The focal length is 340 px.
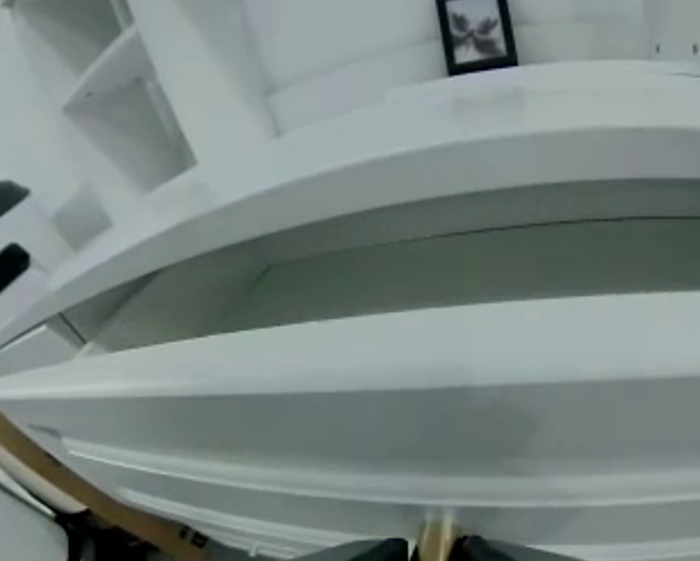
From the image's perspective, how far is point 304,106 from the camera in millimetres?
717

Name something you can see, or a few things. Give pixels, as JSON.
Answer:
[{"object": "long white cabinet door", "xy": [541, 386]}, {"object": "slim tan knob", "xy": [432, 548]}]

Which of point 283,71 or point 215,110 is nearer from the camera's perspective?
point 215,110

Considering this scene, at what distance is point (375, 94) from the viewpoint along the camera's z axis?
65.5 centimetres

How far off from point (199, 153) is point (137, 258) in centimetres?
47.0

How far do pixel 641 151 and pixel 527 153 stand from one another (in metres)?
0.032

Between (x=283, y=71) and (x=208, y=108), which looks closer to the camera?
(x=208, y=108)

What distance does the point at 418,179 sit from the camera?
0.340 feet

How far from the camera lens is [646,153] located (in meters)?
0.075

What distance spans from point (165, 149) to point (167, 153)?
1.2 centimetres

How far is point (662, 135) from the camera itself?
7.2 centimetres

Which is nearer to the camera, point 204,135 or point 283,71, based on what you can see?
point 204,135

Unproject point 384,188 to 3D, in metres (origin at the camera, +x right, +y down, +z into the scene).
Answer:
(0.010, -0.028, 0.108)

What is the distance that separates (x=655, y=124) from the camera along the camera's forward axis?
0.239ft

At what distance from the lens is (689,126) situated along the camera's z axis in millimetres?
68

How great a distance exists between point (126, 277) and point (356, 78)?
2.046 feet

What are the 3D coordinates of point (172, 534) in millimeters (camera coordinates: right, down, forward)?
(-477, 586, 693)

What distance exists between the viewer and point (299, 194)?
0.117 meters
